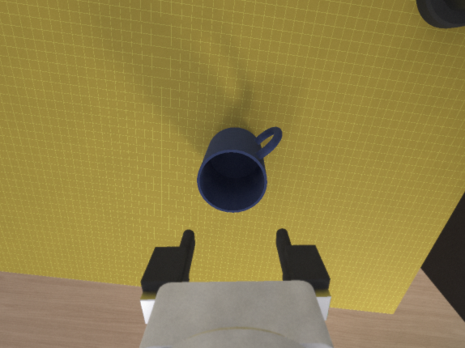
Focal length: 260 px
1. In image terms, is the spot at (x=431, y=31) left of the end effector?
no
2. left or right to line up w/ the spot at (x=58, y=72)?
left
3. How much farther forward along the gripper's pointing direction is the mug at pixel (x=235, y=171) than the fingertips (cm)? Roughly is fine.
22
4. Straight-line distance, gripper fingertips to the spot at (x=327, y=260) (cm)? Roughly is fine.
35
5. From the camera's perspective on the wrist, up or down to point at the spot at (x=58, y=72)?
up
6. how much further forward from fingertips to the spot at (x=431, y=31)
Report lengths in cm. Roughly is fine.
21
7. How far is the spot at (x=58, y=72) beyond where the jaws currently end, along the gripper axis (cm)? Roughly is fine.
23
